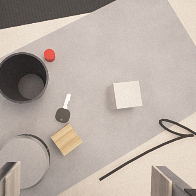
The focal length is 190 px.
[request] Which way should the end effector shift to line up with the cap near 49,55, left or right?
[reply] From what I can see, left.
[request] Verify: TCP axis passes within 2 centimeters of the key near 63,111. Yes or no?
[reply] no
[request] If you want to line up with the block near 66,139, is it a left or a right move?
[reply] Left, as far as I can tell.
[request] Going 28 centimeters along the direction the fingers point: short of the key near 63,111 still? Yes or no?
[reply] no
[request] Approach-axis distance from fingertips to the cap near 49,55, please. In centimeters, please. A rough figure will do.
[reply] 20 centimeters from the fingertips.
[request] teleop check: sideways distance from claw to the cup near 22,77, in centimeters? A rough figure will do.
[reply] Roughly 10 centimeters to the left for the cup near 22,77.
